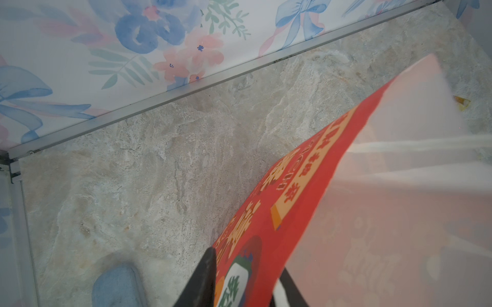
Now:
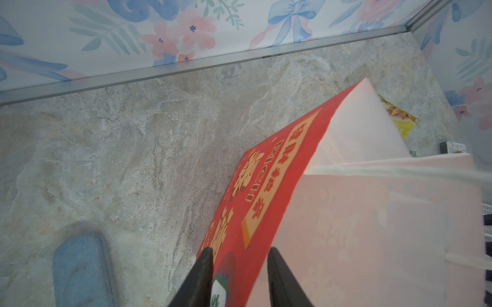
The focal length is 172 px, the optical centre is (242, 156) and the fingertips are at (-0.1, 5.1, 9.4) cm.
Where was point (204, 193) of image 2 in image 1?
[228, 212]
